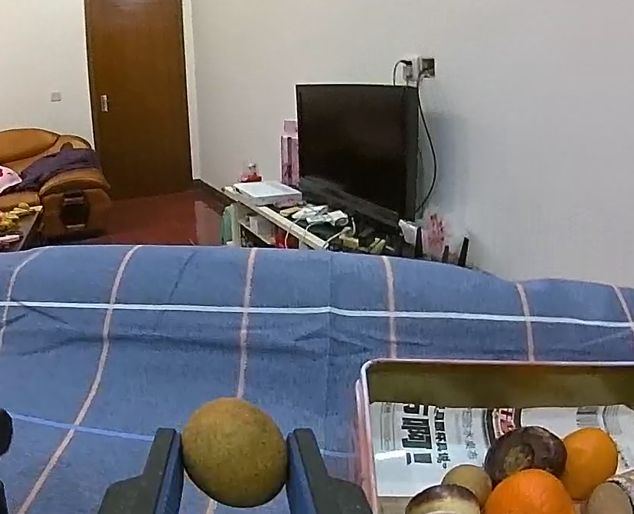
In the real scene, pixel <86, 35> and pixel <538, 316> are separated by four hundred thirty-eight centimetres, point to point.
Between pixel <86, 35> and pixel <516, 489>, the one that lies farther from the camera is pixel <86, 35>.
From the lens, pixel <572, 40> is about one hundred two centimetres away.
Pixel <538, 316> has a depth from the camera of twenty-eight centimetres.
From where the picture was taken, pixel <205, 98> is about three hundred ninety-one centimetres away.
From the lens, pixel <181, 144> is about four hundred twenty-seven centimetres away.
